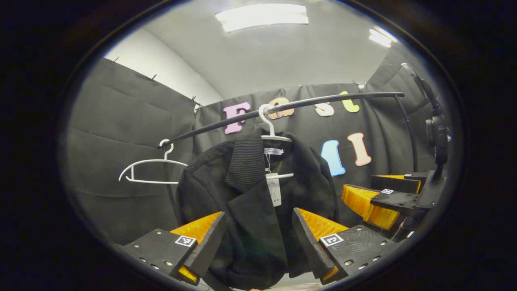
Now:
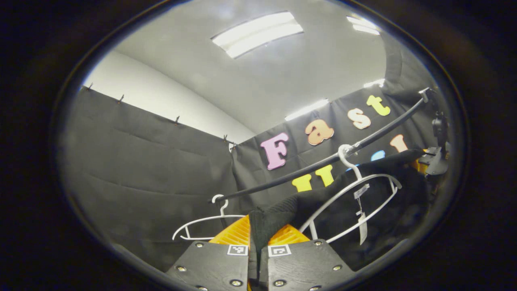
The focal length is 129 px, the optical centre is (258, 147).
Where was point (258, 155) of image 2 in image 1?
[219, 118]
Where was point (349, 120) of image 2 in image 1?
[312, 105]
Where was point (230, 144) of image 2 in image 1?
[196, 105]
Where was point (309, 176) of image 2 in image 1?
hidden
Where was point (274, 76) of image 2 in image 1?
[260, 52]
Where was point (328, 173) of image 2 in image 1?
hidden
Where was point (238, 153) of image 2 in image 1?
[202, 114]
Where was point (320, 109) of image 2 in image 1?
[289, 89]
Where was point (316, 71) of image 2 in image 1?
[304, 57]
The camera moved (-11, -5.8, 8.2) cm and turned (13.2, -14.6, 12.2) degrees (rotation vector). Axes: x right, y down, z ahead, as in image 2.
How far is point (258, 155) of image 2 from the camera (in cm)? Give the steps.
Same point in image 1: (219, 118)
Lens distortion: small
Corrected for the turn = (219, 118) rotated by (-13.2, 14.6, -12.2) degrees = (251, 154)
Disparity in x = 251 - 258 = -7 px, too small to triangulate
Depth by eye ~ 132.5 cm
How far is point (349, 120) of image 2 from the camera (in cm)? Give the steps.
Same point in image 1: (312, 105)
Lens distortion: too large to triangulate
Depth by eye ~ 87.6 cm
